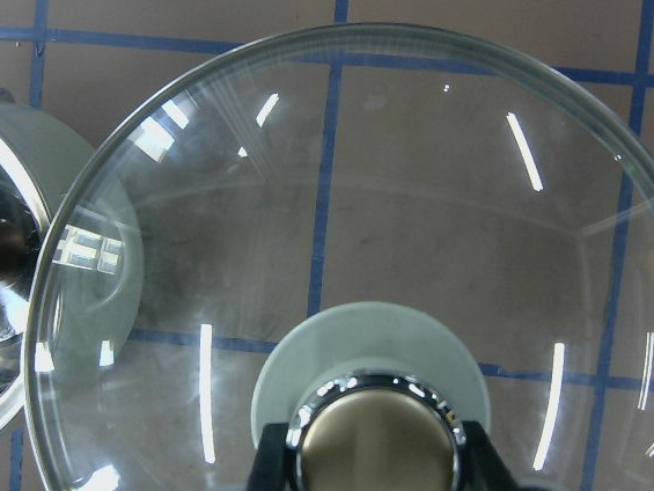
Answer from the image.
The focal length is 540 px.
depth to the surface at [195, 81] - 18.2 cm
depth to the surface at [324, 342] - 15.1 cm
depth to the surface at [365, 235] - 37.9 cm
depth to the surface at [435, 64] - 19.1 cm
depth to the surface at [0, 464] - 46.3 cm
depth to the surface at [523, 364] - 41.7 cm
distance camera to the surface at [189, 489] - 23.2 cm
